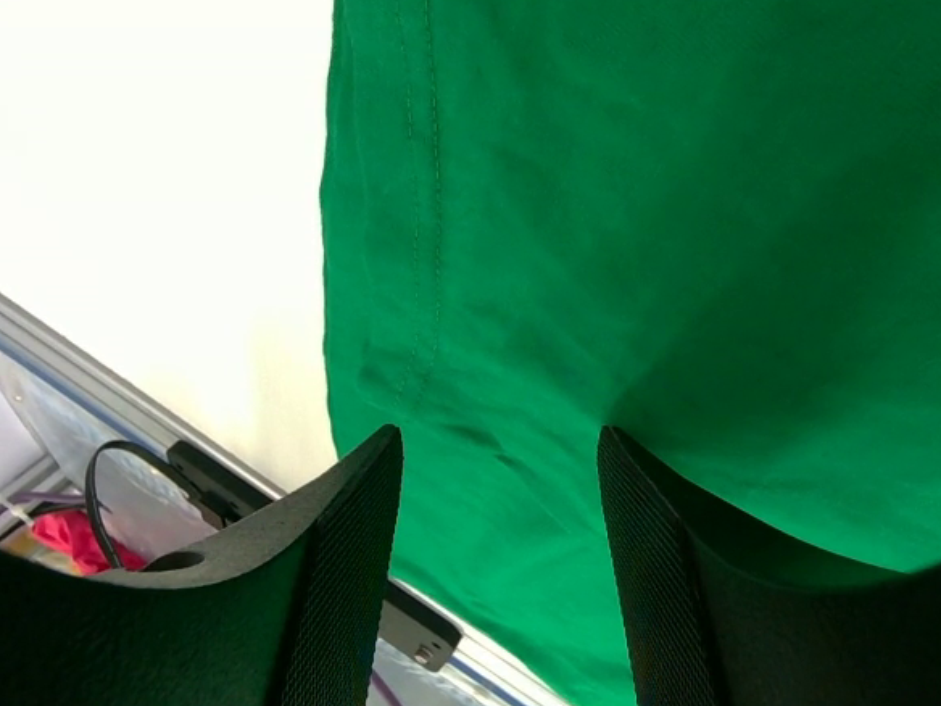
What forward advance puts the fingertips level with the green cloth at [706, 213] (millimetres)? 10 mm or so.
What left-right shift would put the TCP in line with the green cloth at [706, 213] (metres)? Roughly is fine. Roughly 0.04 m right.
